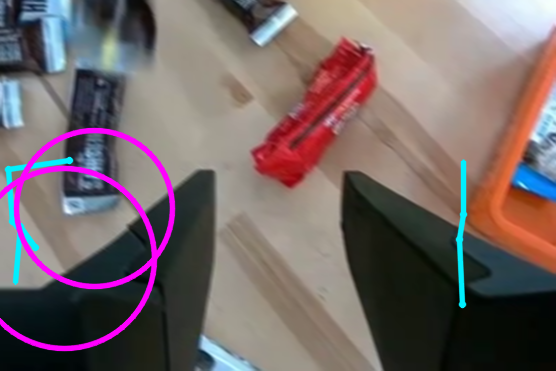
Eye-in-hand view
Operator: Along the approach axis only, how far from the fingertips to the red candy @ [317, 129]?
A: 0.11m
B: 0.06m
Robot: A
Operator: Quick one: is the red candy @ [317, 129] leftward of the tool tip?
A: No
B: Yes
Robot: A
